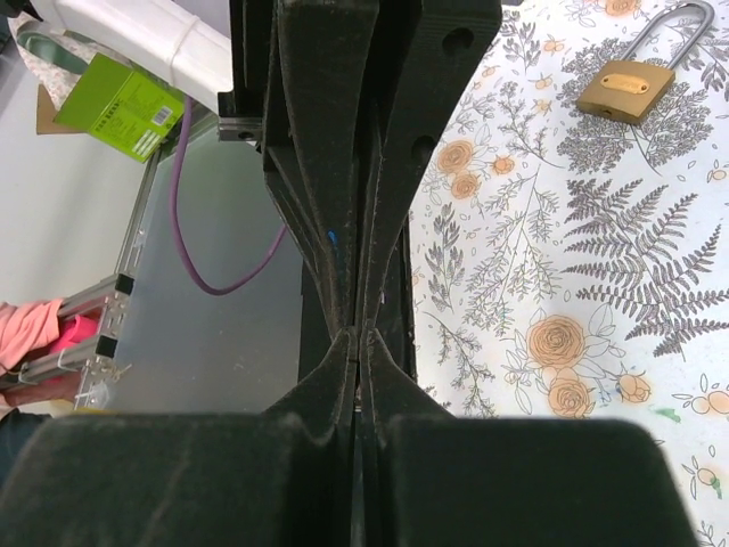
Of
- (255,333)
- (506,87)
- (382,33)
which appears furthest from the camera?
(255,333)

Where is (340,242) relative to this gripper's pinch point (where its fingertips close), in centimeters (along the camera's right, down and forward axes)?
(-0.7, -3.1, -0.4)

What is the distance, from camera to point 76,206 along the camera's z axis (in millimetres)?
2093

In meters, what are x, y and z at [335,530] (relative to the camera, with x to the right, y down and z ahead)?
(-0.004, 0.038, 0.066)

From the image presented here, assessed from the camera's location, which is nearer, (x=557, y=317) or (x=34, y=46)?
(x=557, y=317)

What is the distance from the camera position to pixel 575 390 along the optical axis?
30.2 cm

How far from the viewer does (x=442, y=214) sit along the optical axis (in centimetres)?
42.9

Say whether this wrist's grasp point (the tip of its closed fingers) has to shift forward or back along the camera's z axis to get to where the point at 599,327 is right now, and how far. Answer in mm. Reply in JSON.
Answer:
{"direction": "forward", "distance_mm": 161}

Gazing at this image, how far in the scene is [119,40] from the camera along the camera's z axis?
1.161 ft

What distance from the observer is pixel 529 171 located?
1.290 feet

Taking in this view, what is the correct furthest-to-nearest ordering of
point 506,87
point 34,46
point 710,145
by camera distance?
point 34,46
point 506,87
point 710,145

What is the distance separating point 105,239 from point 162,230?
5.507 feet

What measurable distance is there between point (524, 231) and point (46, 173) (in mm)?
2339

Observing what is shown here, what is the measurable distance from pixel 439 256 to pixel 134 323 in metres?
0.51

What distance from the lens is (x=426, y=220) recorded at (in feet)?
1.43

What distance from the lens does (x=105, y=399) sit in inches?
25.45

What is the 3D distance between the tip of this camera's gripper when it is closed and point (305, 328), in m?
0.33

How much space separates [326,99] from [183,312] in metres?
0.56

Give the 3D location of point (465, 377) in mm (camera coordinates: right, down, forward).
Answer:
(79, 78, 350)

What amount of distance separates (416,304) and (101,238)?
2.19 m

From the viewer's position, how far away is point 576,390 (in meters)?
0.30

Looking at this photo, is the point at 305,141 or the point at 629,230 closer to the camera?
the point at 305,141

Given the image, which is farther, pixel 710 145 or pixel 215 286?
pixel 215 286

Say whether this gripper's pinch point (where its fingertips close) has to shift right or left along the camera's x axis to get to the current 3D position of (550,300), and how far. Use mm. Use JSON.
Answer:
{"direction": "right", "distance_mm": 142}

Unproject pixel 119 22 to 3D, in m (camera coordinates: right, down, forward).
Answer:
(-0.190, -0.198, 0.341)

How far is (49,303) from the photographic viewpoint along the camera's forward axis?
2.758 ft

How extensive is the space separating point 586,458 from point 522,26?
54.2cm
